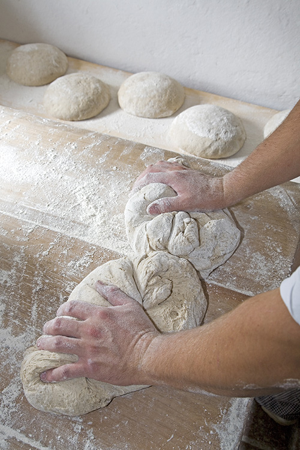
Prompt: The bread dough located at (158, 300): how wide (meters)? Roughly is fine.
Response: 0.16 meters.

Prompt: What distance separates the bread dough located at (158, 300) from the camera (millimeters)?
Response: 681 millimeters.

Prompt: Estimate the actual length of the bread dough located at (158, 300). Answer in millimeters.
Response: 280 millimeters.

